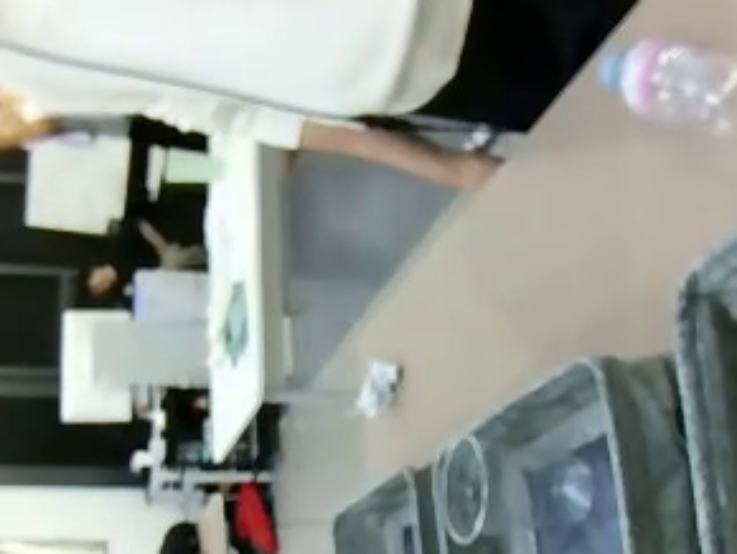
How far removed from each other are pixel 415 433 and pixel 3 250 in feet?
20.912

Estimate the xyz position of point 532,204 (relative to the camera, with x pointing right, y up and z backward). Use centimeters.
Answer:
(15.7, 7.2, -89.2)

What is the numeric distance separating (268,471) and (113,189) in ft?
9.271

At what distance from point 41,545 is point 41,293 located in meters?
1.875

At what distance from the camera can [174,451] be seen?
18.641 ft

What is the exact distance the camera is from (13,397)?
20.960 ft

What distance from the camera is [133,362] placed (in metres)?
5.488

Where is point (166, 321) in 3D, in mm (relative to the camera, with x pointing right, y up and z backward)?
(-1228, -253, -5604)

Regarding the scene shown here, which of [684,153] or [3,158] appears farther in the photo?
[3,158]

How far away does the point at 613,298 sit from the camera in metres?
0.746

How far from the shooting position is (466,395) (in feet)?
3.280

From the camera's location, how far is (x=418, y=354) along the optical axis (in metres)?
1.137

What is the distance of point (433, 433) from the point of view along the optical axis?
1085mm

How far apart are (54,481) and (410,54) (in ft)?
19.813

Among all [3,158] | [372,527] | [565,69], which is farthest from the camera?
[3,158]

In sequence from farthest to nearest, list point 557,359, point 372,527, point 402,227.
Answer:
1. point 402,227
2. point 372,527
3. point 557,359

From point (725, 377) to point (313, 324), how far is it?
432.2 centimetres

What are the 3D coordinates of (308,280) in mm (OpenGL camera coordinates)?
(-319, -16, -4995)

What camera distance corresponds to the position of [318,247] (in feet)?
16.074

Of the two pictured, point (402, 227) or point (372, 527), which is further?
point (402, 227)

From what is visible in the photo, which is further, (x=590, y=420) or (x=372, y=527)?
(x=372, y=527)

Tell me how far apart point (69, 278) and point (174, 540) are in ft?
15.374

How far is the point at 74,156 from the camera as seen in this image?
22.637 ft
